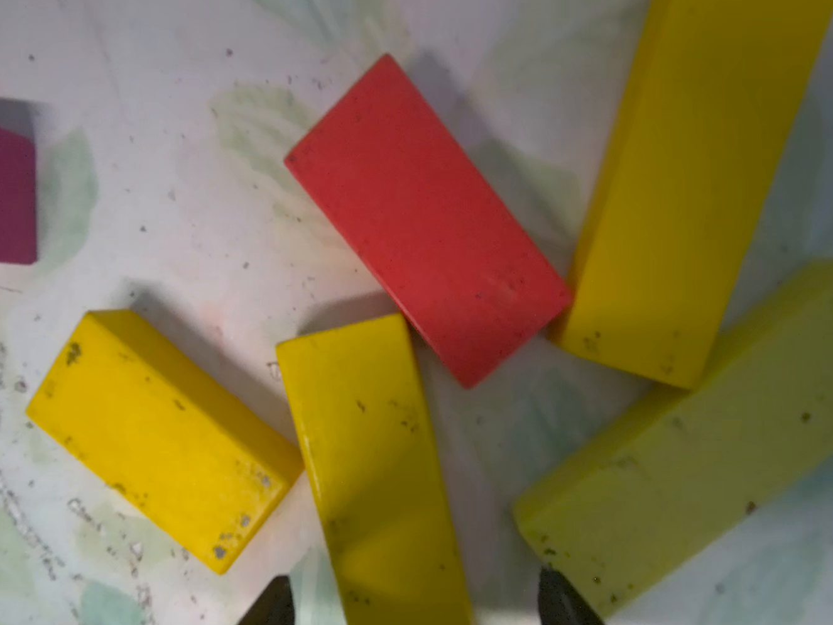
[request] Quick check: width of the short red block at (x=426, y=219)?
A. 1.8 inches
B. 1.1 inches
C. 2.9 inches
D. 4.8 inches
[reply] B.
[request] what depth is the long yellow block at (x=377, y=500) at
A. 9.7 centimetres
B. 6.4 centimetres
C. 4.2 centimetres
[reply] A.
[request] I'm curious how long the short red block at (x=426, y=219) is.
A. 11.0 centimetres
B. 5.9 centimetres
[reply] B.
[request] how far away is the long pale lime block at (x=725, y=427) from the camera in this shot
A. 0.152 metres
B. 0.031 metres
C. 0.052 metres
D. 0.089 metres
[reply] D.
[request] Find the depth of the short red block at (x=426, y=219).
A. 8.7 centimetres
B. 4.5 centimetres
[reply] A.
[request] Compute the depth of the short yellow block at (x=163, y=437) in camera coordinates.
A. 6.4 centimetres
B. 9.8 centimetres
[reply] B.
